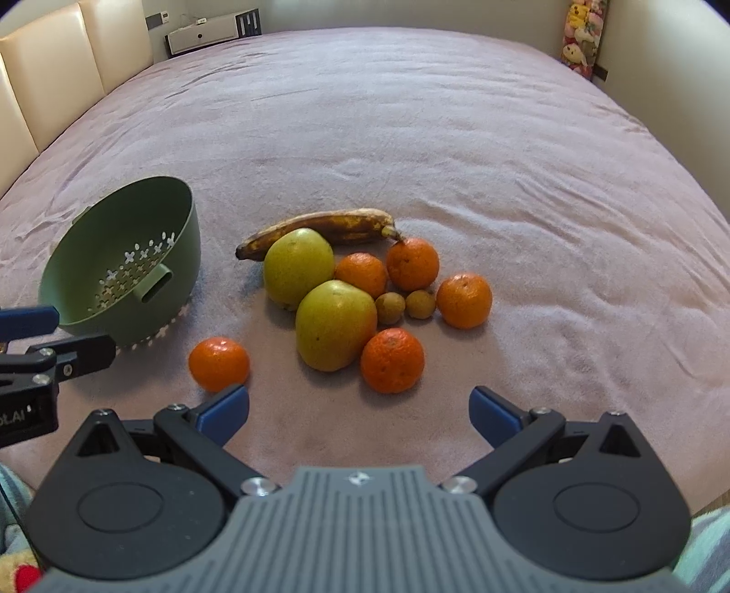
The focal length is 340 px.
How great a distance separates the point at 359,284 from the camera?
27.7cm

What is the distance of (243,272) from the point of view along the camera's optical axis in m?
0.325

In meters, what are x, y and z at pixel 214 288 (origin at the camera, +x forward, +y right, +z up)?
(0.315, -0.145, 0.019)

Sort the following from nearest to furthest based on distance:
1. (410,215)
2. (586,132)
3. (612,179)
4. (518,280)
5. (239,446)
1. (239,446)
2. (518,280)
3. (410,215)
4. (612,179)
5. (586,132)

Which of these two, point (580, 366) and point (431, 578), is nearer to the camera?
point (431, 578)

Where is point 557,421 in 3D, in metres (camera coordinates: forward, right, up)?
(0.080, 0.054, -0.031)

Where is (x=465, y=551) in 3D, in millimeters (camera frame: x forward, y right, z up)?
(40, 16, -37)

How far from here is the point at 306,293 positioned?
272mm

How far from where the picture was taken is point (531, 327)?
273mm

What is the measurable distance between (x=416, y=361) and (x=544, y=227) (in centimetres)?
24.0

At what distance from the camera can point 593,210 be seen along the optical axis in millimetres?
362

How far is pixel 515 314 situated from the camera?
28.3 cm

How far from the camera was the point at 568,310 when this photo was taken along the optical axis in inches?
11.07

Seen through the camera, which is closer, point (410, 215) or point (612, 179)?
point (410, 215)

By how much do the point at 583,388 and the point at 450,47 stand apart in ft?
3.750

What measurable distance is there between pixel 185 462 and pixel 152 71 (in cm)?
173.4

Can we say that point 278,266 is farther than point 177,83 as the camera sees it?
No

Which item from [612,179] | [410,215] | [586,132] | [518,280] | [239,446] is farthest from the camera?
[586,132]

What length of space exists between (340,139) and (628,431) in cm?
50.2

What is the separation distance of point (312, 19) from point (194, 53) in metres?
0.883

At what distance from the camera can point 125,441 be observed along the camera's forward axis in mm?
64

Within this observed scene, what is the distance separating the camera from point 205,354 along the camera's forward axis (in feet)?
0.770

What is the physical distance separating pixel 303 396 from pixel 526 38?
8.256 ft
